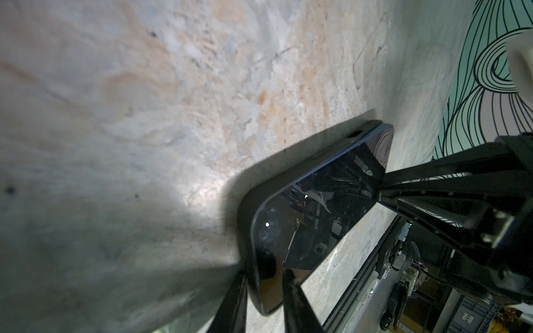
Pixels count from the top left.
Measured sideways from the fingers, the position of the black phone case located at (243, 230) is 7 mm left.
